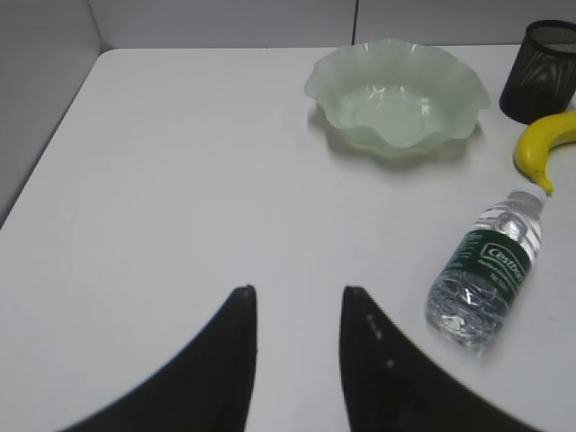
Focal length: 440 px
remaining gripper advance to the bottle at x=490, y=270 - 20.7 centimeters.
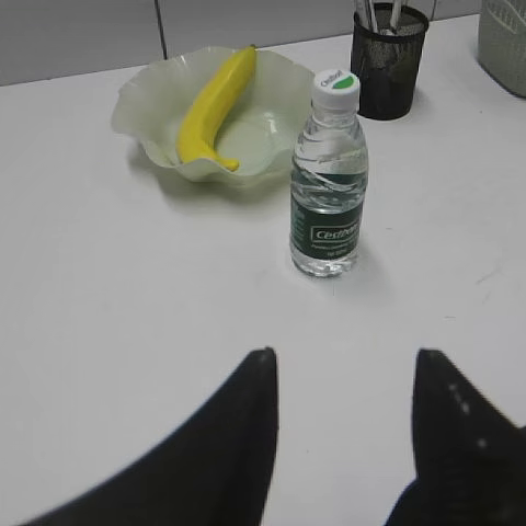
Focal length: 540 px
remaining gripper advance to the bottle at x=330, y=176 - 26.7 centimeters.
